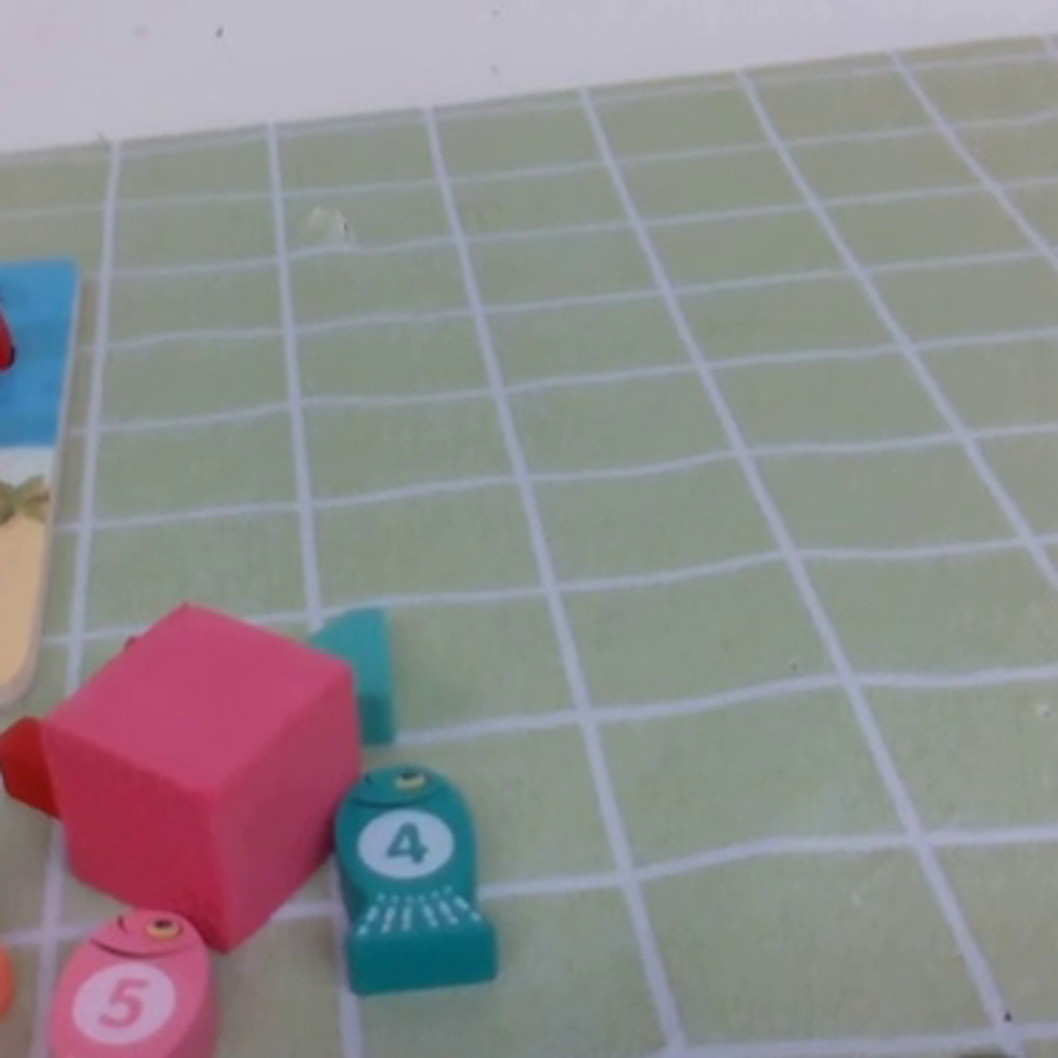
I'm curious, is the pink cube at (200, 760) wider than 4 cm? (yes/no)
yes
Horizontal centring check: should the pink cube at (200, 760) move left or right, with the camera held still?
right
